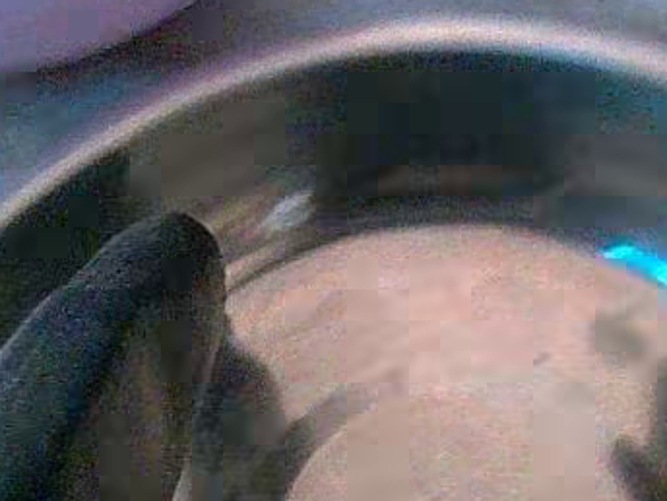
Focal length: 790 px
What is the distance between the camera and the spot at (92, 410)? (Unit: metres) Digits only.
0.066
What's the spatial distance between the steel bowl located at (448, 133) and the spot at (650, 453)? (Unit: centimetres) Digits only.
5.3
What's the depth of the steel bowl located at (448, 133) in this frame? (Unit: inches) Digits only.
4.5
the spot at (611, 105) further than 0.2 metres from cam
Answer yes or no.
No.
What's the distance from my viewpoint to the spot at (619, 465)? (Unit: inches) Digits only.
4.0
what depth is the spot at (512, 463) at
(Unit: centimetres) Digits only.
10.4
